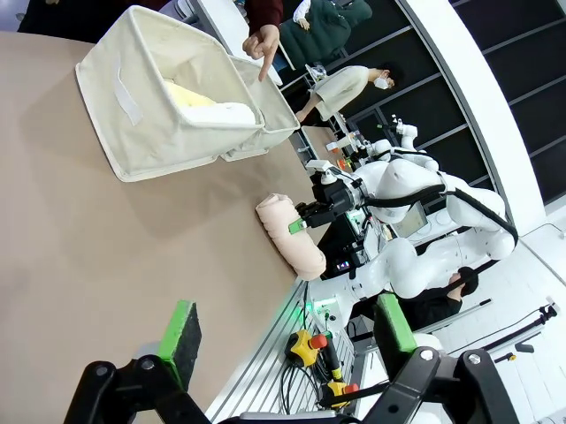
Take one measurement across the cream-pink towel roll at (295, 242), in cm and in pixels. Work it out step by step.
Real size ~ 22.1 cm
Edges: (268, 197), (316, 277)
Size in the image = sqrt((316 - 268)**2 + (277 - 197)**2) = 93 px
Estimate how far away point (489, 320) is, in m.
2.88
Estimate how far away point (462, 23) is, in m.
3.54
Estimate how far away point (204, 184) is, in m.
0.57
